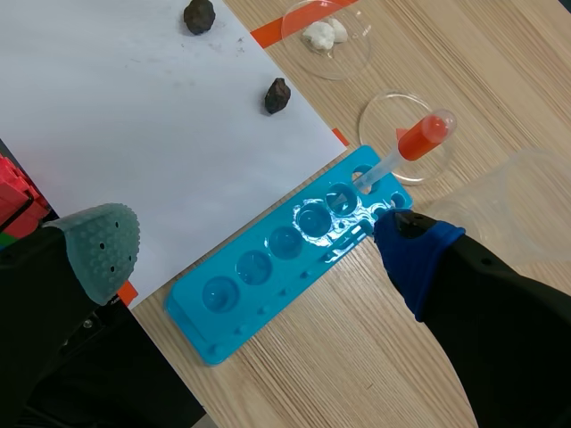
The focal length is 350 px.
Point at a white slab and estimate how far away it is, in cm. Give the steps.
Pixel: (136, 111)
Opposite edges: (35, 181), (241, 24)
Apparent span = √((241 − 35)² + (181 − 24)²) = 259 px
Actual span ≈ 21.4 cm
Distance = focal length × actual span ÷ apparent span = 350 × 21.4 ÷ 259 = 28.9 cm
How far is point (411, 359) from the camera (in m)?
0.274
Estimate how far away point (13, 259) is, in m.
0.076
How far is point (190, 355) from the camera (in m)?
0.238
